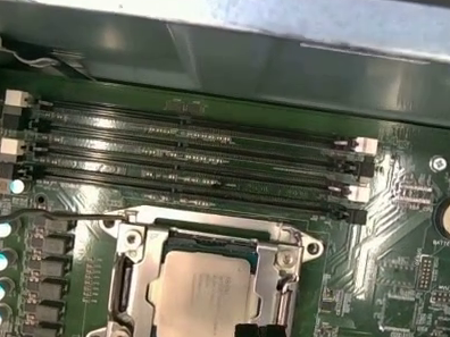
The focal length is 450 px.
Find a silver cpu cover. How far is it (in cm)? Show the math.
Pixel: (184, 283)
Edges: (111, 283), (293, 305)
Size in pixels = √((293 - 111)² + (305 - 283)²) = 183 px
Real size ≈ 8.2 cm
Distance = focal length · real size / size in pixels = 450 · 8.2 / 183 = 20.2 cm
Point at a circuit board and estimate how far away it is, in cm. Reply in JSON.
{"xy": [394, 284], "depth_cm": 21.1}
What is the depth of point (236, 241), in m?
0.20
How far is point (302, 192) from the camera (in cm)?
20.5
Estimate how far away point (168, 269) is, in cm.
20.0
